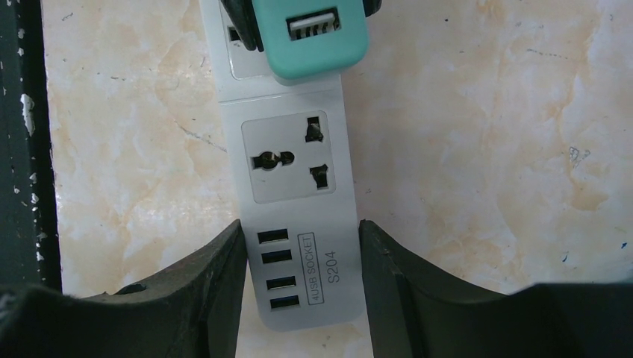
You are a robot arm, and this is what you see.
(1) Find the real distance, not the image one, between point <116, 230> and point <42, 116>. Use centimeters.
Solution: I'd say 6.3 cm.
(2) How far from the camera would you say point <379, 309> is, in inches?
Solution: I'd estimate 3.8 in.
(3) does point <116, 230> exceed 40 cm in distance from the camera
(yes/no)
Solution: no
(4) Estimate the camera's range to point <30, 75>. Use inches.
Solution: Roughly 5.8 in.
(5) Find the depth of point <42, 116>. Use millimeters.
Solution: Close to 151 mm.
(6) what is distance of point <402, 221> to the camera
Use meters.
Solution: Roughly 0.170 m.
